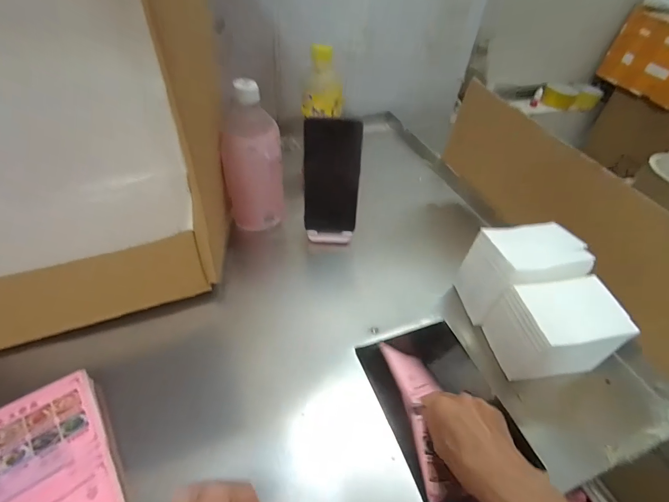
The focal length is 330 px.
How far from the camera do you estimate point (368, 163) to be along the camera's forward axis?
658 mm

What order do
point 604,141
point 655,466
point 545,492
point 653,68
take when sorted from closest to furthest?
point 545,492
point 655,466
point 653,68
point 604,141

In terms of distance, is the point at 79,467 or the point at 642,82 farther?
the point at 642,82

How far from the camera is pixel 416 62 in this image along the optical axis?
2.407 feet

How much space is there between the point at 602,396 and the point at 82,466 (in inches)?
20.26

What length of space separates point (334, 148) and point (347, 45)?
332 millimetres

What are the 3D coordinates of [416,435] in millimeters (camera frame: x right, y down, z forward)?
(83, 187, 340)

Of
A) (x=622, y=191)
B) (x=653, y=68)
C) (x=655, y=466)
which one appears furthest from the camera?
(x=653, y=68)

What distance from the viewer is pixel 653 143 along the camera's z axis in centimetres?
88.4

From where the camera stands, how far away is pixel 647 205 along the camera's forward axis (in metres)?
0.353

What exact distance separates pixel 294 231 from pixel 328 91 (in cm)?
22.2

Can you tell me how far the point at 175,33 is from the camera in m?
0.270

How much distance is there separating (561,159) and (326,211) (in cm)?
31.4

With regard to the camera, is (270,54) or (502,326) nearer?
(502,326)

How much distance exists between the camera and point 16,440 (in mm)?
286

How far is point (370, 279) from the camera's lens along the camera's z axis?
684 mm

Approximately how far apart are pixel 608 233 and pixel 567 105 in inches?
31.24

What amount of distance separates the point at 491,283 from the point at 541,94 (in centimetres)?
85.7

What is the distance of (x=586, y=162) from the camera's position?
40.6 centimetres

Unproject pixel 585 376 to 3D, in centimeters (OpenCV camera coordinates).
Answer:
(28.5, 14.2, 37.9)

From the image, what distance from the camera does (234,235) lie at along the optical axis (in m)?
0.516

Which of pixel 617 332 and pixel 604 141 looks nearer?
pixel 617 332

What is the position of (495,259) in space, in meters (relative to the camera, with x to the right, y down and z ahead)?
(0.174, 0.009, 0.362)
